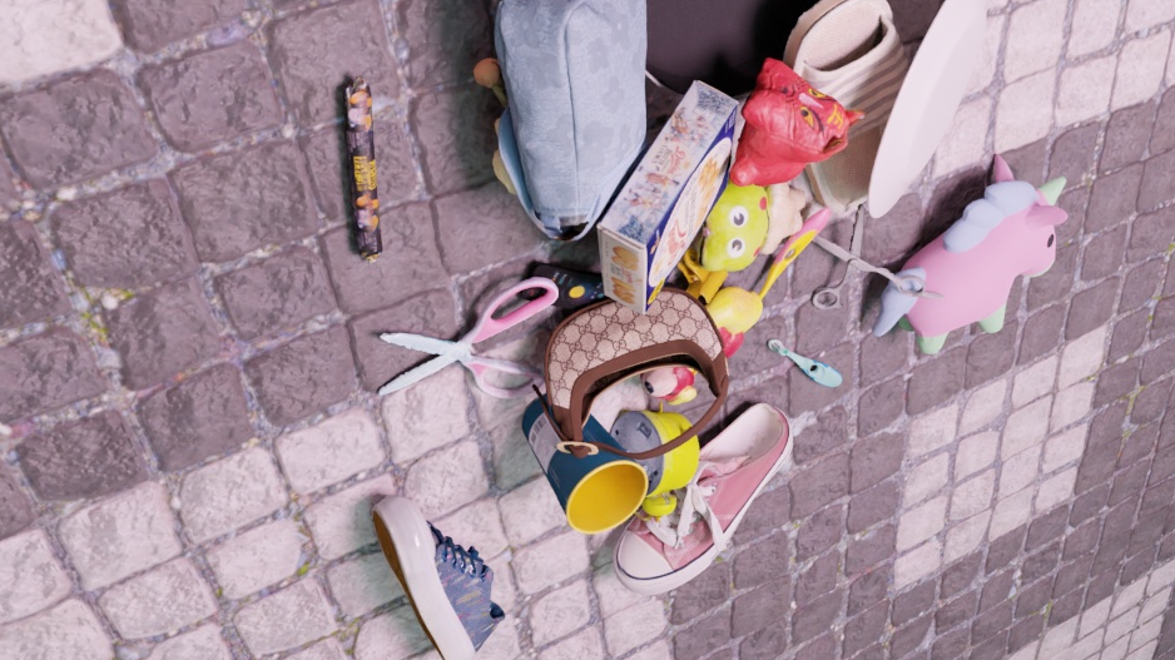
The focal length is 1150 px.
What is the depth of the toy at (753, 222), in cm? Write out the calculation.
Opposite edges: (703, 227), (800, 227)
True span parallel to the image plane ≈ 8.7 cm
Apparent span = 800 − 703 = 97 px
Depth = focal length × true span / apparent span = 1150 × 8.7 / 97 = 103.1 cm
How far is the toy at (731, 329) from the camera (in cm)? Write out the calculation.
Opposite edges: (752, 291), (659, 400)
True span parallel to the image plane ≈ 13.3 cm
Apparent span = √((752 − 659)² + (400 − 291)²) = 143 px
Depth = focal length × true span / apparent span = 1150 × 13.3 / 143 = 107.0 cm
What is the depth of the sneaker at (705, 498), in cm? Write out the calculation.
Opposite edges: (789, 420), (626, 587)
True span parallel to the image plane ≈ 23.5 cm
Apparent span = √((789 − 626)² + (587 − 420)²) = 233 px
Depth = focal length × true span / apparent span = 1150 × 23.5 / 233 = 116.0 cm
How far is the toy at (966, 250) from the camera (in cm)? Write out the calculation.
Opposite edges: (1064, 177), (920, 352)
True span parallel to the image plane ≈ 23.4 cm
Apparent span = √((1064 − 920)² + (352 − 177)²) = 227 px
Depth = focal length × true span / apparent span = 1150 × 23.4 / 227 = 118.5 cm
